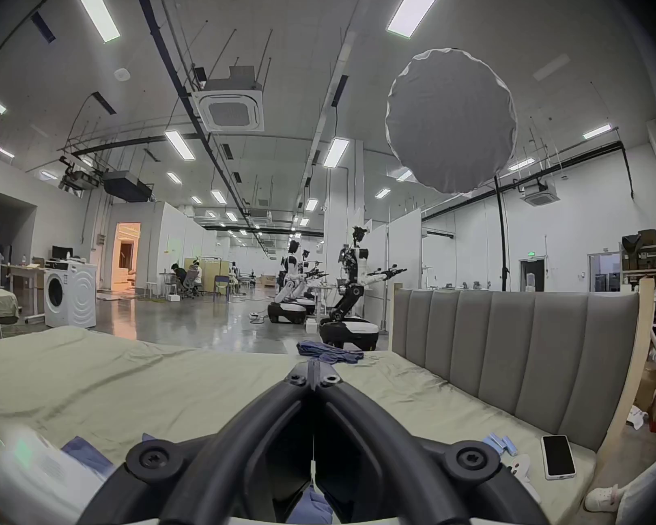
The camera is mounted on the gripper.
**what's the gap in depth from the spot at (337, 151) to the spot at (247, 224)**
Around 3.62m

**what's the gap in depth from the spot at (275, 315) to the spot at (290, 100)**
Around 0.78m

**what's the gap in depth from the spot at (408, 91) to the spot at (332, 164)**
Around 4.12m

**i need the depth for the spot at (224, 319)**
Around 4.19m

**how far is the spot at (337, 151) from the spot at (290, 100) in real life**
Around 2.21m

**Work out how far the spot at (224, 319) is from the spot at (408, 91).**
Around 4.56m

